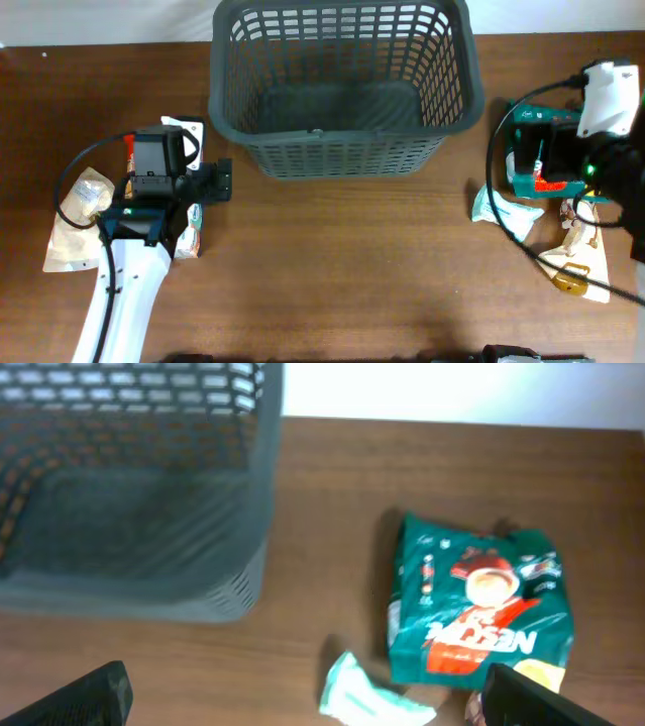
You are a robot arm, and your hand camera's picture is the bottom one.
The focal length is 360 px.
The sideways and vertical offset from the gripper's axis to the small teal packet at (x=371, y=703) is 7.1 cm to the right and 25.4 cm down.
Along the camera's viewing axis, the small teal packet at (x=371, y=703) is 40.1 cm out.
